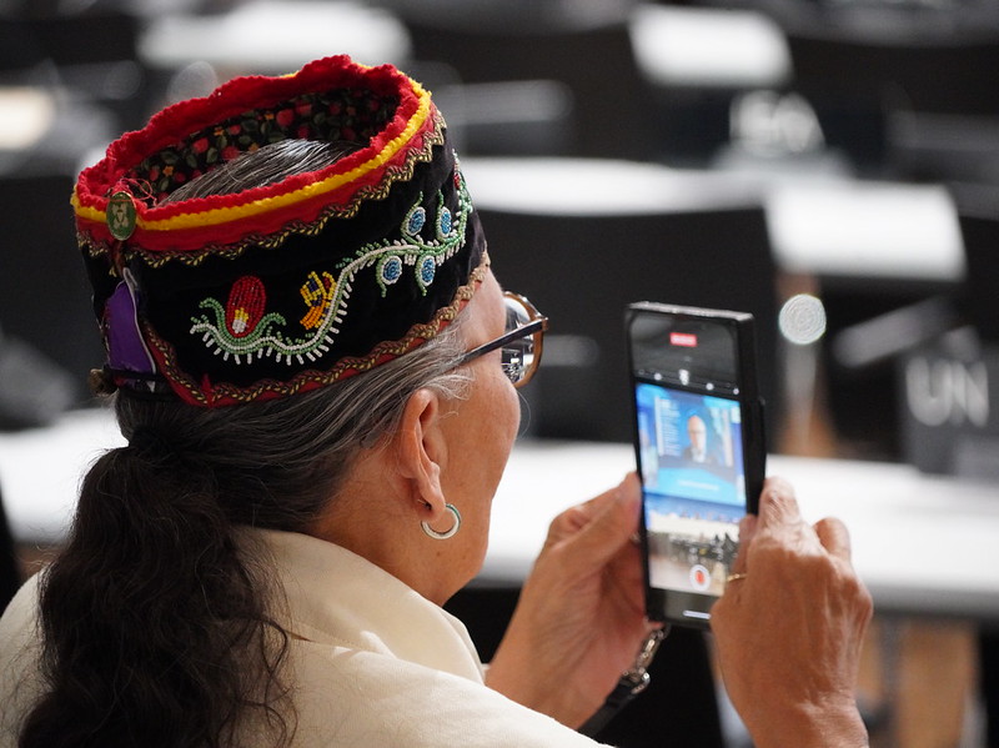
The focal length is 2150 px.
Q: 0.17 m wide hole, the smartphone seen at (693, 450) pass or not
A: yes
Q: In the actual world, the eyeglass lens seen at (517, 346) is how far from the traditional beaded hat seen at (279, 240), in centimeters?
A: about 17.3 cm
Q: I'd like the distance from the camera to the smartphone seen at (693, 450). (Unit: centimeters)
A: about 115.0 cm
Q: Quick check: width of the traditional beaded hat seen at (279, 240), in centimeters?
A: about 17.0 cm
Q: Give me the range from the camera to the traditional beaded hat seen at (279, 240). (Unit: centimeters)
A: about 92.2 cm
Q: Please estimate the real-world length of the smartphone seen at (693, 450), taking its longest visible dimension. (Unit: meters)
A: about 0.170 m
